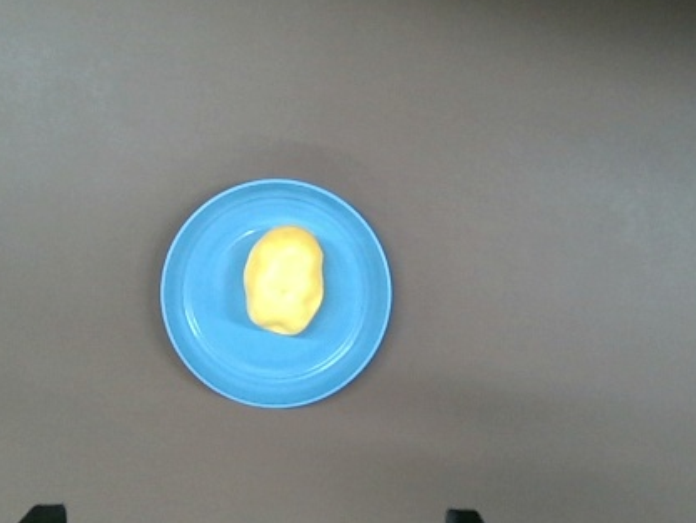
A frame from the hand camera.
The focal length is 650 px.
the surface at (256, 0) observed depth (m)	0.567
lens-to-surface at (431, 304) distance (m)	0.595
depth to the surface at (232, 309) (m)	0.568
